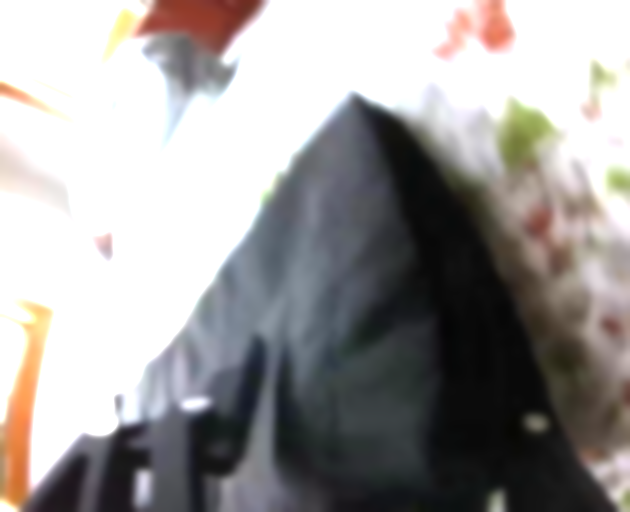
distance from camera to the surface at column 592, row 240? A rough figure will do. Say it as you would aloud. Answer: Three inches
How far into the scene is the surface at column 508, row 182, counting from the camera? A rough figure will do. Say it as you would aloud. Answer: Five inches
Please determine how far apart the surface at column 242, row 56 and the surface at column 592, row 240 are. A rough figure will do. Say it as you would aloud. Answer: Forty-nine inches
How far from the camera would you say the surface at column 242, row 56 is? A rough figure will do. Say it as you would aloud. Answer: Forty inches
